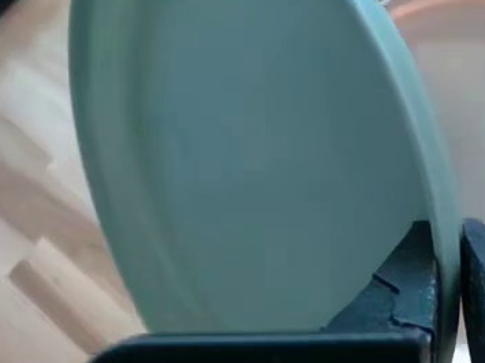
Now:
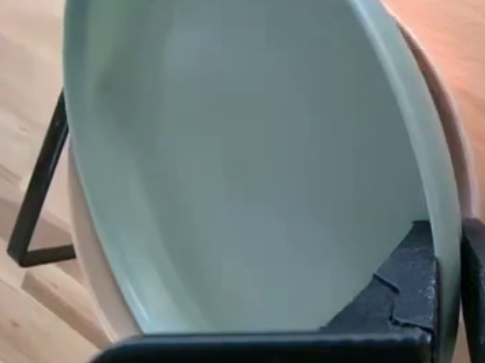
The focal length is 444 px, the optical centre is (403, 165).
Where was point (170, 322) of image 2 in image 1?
hidden
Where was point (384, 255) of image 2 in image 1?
moved
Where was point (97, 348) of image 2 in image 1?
[88, 358]
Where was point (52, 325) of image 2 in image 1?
[34, 324]
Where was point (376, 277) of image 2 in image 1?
on the gripper
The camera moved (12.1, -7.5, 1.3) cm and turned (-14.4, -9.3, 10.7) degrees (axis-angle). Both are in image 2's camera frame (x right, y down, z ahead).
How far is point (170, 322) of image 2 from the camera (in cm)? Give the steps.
Same point in image 1: hidden, so can't triangulate
Depth by eye ≈ 17.2 cm
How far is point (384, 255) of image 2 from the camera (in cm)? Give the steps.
Same point in image 1: it moved, so can't triangulate
Depth by eye ≈ 12.2 cm
